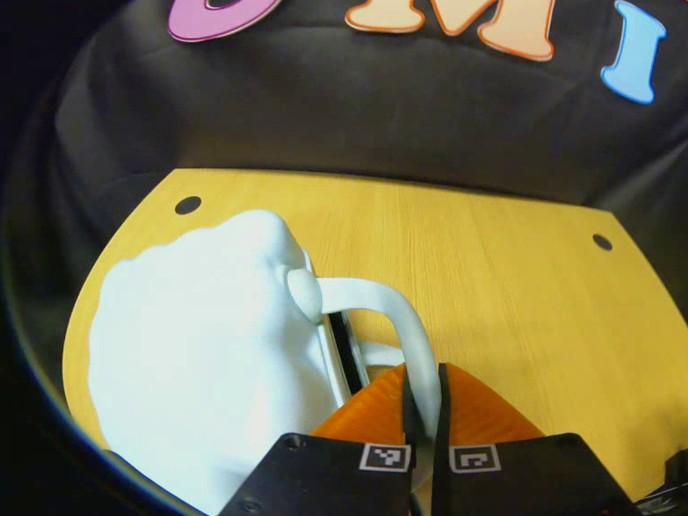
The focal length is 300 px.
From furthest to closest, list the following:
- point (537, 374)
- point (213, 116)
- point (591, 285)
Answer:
point (213, 116)
point (591, 285)
point (537, 374)

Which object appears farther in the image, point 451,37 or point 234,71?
point 234,71

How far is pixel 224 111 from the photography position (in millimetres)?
451

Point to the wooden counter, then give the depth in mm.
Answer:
(504, 296), 364 mm

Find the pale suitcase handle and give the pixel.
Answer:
[396,314]

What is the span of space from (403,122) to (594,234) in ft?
1.63

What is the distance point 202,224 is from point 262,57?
1.100 ft

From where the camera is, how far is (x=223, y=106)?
44.0 centimetres

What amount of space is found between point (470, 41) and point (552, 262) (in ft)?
1.48

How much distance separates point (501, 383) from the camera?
0.28 meters

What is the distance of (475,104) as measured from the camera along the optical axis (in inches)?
14.96

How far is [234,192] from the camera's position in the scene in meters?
0.55

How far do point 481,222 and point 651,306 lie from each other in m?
0.42

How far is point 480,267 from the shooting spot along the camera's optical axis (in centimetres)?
40.3

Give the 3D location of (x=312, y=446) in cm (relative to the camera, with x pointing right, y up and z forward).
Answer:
(-1.5, -6.5, 7.2)

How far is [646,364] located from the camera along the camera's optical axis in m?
0.24

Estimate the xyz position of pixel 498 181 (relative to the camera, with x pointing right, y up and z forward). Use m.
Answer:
(0.297, 0.174, 0.492)

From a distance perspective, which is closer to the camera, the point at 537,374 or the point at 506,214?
the point at 537,374

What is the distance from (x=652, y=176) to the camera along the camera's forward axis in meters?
0.36
